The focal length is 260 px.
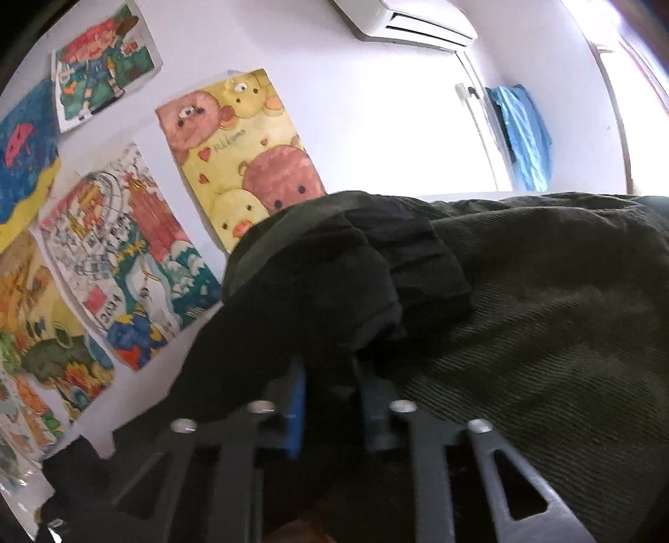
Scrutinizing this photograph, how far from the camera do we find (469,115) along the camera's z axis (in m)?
0.887

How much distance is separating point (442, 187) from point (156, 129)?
0.817m

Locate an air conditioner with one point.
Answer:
[410, 21]

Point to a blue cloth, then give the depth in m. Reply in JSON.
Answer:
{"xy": [522, 133], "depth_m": 1.055}

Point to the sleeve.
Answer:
(317,292)

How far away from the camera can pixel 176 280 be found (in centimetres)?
40.4

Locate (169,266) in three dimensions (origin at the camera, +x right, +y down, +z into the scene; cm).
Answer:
(-29.9, -1.4, 39.3)

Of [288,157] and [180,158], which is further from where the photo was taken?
[288,157]

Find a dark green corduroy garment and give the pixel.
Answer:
(544,334)

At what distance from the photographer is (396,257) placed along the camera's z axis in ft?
0.458

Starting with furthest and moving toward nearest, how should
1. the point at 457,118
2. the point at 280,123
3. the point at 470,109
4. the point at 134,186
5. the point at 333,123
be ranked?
the point at 470,109 > the point at 457,118 > the point at 333,123 > the point at 280,123 > the point at 134,186

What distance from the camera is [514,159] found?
3.981ft

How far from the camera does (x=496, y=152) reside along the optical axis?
1.101 metres

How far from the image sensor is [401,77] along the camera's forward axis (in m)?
0.631

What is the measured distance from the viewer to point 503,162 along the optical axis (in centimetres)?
115.6

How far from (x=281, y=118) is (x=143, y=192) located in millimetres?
317

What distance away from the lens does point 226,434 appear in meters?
0.057

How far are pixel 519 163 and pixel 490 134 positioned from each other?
0.325 m

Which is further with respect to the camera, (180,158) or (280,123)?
(280,123)

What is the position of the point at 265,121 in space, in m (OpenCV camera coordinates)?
(-0.140, -0.317, 0.451)

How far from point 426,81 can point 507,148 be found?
2.935ft
